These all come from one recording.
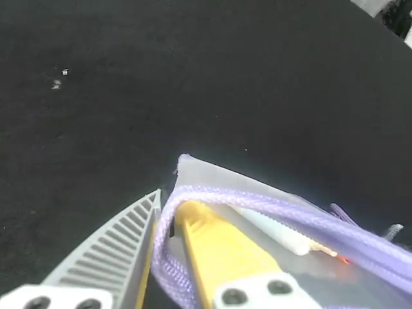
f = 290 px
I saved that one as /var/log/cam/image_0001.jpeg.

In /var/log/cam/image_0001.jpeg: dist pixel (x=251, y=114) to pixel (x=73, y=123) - 179 mm
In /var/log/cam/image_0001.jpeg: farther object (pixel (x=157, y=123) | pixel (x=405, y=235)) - Pixel (x=405, y=235)
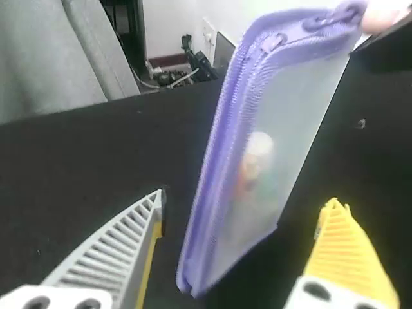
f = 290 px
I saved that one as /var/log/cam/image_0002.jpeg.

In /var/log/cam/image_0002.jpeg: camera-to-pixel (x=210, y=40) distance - 1597 mm
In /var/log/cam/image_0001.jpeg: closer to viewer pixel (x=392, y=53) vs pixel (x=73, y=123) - Pixel (x=73, y=123)
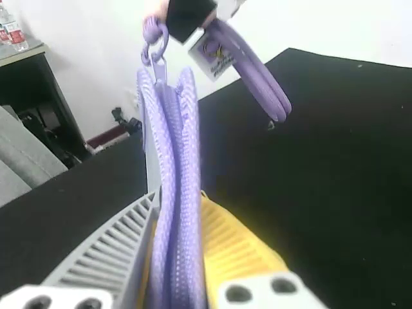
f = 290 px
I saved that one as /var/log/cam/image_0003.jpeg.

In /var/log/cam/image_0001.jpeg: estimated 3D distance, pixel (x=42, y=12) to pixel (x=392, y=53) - 385 mm
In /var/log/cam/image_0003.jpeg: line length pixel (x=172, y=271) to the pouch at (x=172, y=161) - 39 mm
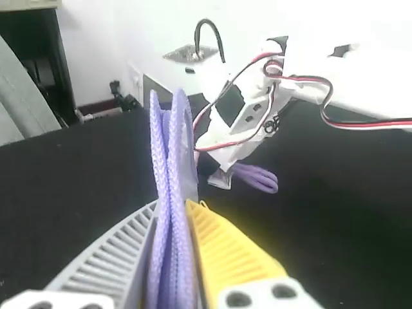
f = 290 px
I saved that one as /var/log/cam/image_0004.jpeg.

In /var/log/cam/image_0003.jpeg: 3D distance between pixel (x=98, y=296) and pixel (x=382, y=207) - 331 mm
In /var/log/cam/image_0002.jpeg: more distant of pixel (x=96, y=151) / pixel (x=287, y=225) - Pixel (x=96, y=151)
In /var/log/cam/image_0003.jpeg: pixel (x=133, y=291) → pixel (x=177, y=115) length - 68 mm
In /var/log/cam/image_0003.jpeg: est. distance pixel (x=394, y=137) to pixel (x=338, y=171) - 106 mm
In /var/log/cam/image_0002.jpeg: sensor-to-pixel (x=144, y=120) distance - 447 mm
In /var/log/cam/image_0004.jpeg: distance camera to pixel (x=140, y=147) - 497 mm
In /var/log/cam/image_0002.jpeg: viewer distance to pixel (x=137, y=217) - 112 mm
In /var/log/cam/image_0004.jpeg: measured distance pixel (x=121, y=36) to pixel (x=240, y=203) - 1535 mm
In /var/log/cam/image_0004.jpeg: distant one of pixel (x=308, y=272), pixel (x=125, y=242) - Pixel (x=308, y=272)
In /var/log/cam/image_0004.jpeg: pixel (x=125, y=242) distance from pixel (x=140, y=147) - 407 mm
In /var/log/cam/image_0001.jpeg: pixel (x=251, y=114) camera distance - 313 mm
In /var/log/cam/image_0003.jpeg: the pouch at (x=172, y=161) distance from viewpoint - 113 mm
